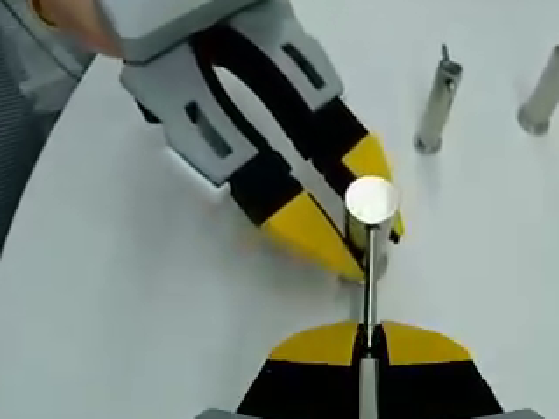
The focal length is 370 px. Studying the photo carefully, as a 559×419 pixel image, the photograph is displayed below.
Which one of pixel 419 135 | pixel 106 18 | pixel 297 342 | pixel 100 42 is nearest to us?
pixel 297 342

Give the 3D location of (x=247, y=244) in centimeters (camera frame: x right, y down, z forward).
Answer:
(-1.7, 1.9, 19.8)

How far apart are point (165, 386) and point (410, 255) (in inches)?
5.66

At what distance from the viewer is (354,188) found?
132 millimetres

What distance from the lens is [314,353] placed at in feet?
0.306

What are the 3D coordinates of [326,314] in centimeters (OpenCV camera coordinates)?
(2.1, 5.2, 17.5)

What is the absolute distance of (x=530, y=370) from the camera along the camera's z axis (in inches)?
5.62

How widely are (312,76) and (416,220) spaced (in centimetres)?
9.5

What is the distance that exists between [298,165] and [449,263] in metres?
0.102

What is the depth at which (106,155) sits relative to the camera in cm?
24.1

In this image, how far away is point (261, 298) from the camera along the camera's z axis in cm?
18.3

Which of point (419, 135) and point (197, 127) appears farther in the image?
point (419, 135)

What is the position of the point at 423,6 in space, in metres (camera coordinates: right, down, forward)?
(0.129, -0.188, 0.289)

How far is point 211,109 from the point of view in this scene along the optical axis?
0.465 feet

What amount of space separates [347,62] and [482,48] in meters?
0.120

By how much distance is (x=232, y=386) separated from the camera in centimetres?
16.4

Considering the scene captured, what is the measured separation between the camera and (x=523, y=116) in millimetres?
210

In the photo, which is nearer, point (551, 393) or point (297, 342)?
point (297, 342)

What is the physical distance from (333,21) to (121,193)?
218 millimetres

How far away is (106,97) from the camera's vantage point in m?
0.272

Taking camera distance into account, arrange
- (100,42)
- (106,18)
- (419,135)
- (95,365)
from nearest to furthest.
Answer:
(106,18)
(100,42)
(95,365)
(419,135)

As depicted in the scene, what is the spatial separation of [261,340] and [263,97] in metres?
0.116
